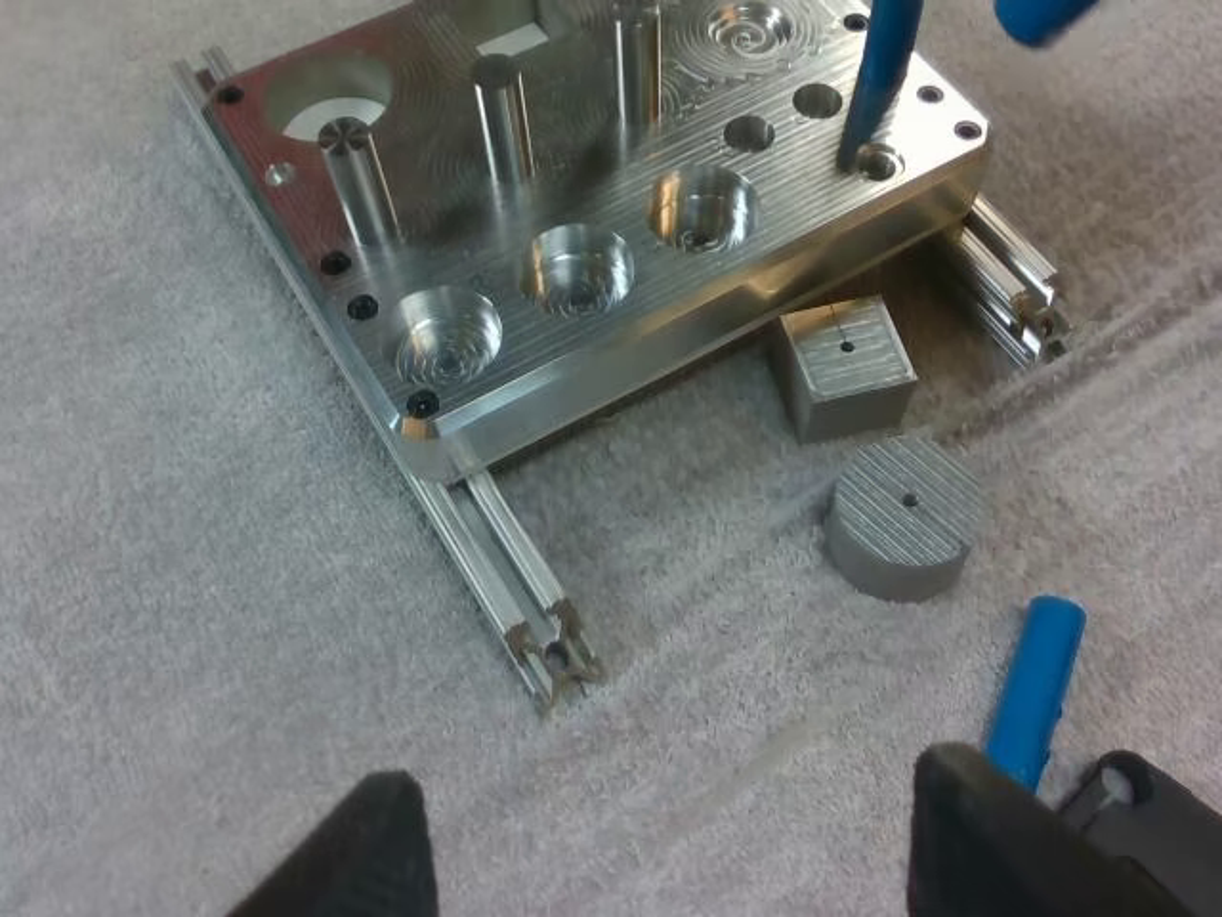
What gripper opening do I need for the cylinder near (346, 142), in centimetres?

1.6

So how long's the cylinder near (346, 142), in centimetres?

4.5

What's the grasp width for the small metal block near (842, 363), in centimetres?

4.7

What's the z-distance of the cylinder near (346, 142) from the camera, in centimetres?

36.9

